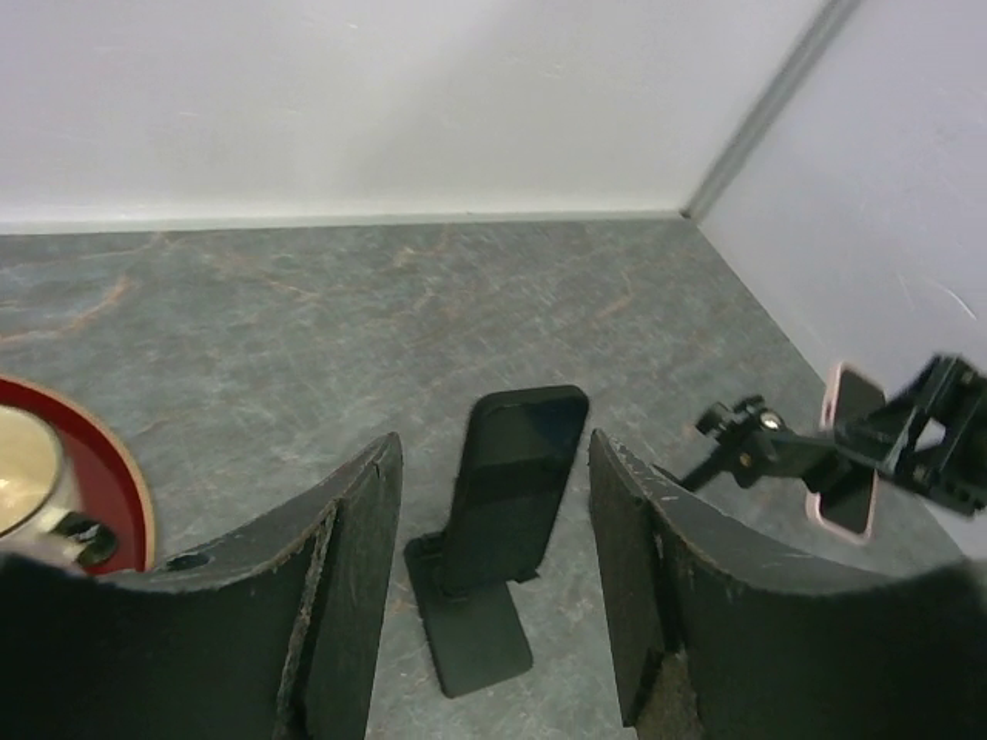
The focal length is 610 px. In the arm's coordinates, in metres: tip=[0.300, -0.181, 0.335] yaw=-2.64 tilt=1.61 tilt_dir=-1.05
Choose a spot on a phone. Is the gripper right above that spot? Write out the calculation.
Phone: at (522, 432)
Where the gripper would land: (338, 726)
Offset right in the image ≈ 0.059 m
Offset up in the image ≈ 0.115 m
Image right, in the arm's axes = (cos(yaw), sin(yaw)) = (cos(-2.64), sin(-2.64)) = (-0.877, -0.481)
Image up, in the arm's axes = (-sin(yaw), cos(yaw)) = (0.481, -0.877)
Move = offset right × image right + offset up × image up = 0.059 × (-0.877, -0.481) + 0.115 × (0.481, -0.877) = (0.004, -0.129) m
New position = tip + move = (0.300, -0.181) + (0.004, -0.129) = (0.304, -0.310) m
Distance to move = √(0.004² + (-0.129)²) = 0.129 m
Lined up (within 0.02 m)? 0.129 ≥ 0.02, so no
